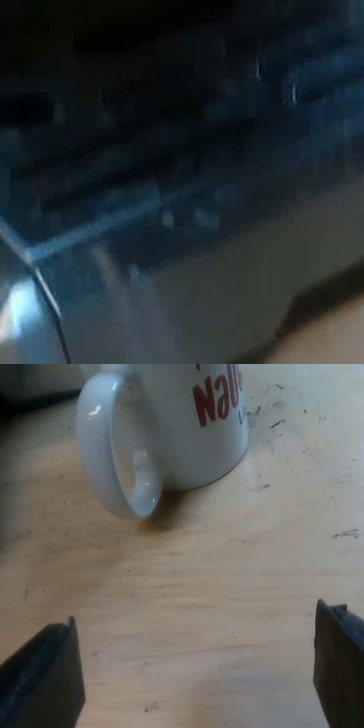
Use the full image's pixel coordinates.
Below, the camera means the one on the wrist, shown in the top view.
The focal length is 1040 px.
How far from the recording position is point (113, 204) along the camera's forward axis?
249 millimetres

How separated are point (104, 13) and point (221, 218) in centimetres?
9.6

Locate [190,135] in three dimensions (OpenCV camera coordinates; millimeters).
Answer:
(2, -12, 271)

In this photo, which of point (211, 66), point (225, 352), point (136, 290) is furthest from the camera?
point (211, 66)

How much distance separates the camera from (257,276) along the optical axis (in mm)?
259

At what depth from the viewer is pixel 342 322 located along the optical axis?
297 mm

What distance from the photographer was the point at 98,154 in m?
0.264

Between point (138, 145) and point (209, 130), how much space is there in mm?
19

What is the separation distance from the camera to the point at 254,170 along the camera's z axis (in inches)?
10.32

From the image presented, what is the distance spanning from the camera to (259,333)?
0.880 ft

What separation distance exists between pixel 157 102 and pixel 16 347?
8.7cm

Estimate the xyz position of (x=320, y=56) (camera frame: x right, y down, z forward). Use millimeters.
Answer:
(38, -35, 300)

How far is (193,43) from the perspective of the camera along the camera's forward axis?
0.305m

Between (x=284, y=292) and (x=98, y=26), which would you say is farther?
(x=98, y=26)

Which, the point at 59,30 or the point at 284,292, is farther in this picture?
the point at 59,30

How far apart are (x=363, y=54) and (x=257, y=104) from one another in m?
0.038

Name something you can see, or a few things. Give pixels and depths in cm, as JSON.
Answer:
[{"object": "machine", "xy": [242, 261], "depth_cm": 25.3}]

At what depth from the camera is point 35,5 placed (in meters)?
0.321
